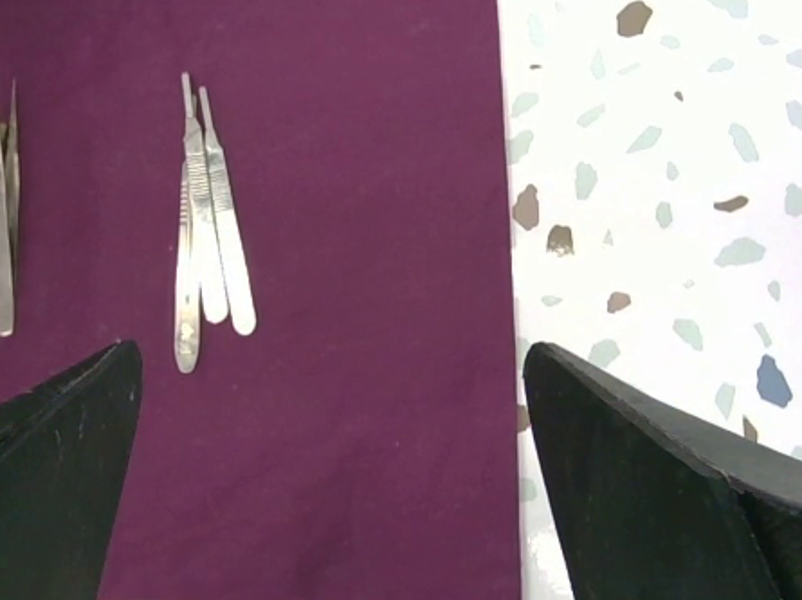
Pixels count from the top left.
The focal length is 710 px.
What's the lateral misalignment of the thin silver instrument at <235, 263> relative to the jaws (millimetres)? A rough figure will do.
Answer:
left 48
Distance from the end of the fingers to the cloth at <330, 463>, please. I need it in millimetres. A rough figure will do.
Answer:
179
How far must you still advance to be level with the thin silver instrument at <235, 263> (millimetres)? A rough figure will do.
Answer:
137
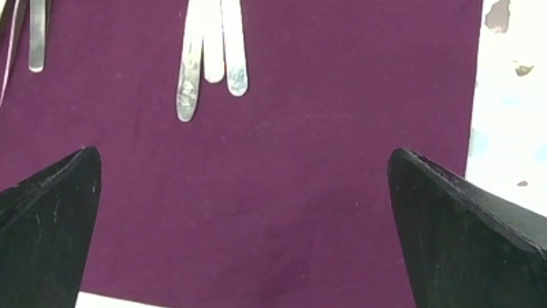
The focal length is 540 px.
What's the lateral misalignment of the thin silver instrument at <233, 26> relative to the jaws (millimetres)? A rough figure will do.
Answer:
left 8
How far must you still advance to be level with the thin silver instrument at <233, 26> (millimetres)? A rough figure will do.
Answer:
140
